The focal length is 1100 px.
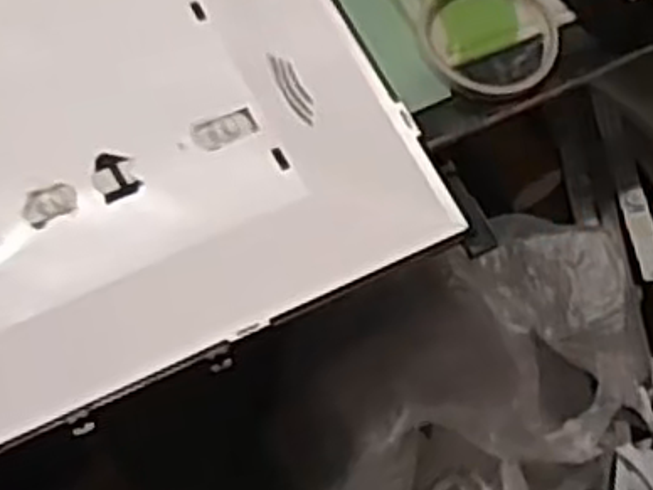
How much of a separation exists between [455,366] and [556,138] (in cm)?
26.2

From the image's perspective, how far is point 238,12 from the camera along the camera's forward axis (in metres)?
0.64

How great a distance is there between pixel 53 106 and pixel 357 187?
0.18 m

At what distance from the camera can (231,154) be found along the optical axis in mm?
621

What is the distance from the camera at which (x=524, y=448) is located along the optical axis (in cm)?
71.5

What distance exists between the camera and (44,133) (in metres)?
0.62

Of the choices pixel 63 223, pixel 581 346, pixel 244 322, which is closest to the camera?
pixel 244 322

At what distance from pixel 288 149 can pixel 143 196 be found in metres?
0.09

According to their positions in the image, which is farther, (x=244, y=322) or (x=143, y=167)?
(x=143, y=167)

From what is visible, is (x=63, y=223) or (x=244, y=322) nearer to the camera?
(x=244, y=322)

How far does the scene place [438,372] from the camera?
0.72 meters

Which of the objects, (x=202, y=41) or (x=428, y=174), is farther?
(x=202, y=41)

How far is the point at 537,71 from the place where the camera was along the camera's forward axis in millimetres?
694

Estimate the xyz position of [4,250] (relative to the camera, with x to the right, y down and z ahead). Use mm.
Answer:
(-174, 3, 588)

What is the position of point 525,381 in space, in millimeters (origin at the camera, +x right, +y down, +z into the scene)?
(126, 86, 699)

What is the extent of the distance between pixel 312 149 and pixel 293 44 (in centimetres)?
6.3

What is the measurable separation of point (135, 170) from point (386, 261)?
15.2 cm

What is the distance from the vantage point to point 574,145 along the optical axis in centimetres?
88.9

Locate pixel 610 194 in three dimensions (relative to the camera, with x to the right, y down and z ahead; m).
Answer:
(0.223, -0.039, 0.880)

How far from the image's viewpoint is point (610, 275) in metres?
0.72

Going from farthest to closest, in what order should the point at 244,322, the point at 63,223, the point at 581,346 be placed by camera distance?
the point at 581,346, the point at 63,223, the point at 244,322

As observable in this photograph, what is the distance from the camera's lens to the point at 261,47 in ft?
2.08

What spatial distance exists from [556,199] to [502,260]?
16.6cm
